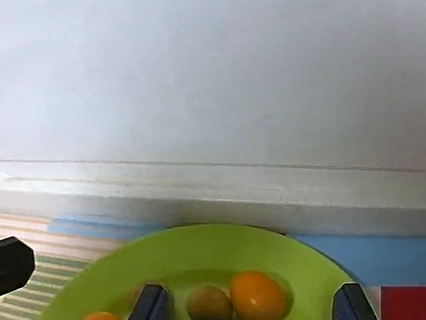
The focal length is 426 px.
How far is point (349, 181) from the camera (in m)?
0.275
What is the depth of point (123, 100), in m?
0.263
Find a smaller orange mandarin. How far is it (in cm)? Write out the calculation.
Position in the image: (259, 297)
Edges: (230, 298), (289, 298)
Span in the image = 289 − 230 = 59 px
Physical span ≈ 3.5 cm
Distance = focal length × physical span ÷ span in the image = 426 × 3.5 ÷ 59 = 25.3 cm
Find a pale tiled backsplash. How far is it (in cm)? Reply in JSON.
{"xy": [314, 36], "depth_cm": 21.8}
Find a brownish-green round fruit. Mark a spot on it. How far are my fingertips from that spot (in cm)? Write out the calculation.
Where the fingertips would meet: pixel (255, 297), depth ≈ 12.9 cm
Brownish-green round fruit: pixel (209, 302), depth ≈ 24.4 cm
Ahead = object depth − fingertip depth = 24.4 − 12.9 = 11.5 cm
Right of the fingertips ≈ -2.6 cm
Down from the fingertips ≈ 3.6 cm
Total distance = √(ahead² + right² + down²) = √(11.5² + (-2.6)² + 3.6²) = 12.3 cm
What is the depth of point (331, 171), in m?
0.275
